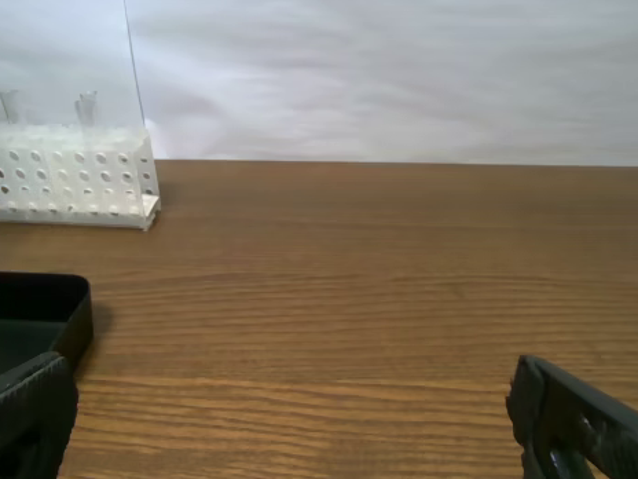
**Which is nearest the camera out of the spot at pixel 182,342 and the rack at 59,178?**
spot at pixel 182,342

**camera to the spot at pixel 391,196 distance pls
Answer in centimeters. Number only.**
54.1

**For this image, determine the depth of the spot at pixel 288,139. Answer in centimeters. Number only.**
60.9

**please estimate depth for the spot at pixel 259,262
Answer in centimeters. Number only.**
41.6

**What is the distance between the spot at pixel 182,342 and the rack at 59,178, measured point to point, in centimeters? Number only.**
23.1

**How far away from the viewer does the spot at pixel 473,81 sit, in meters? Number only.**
0.574

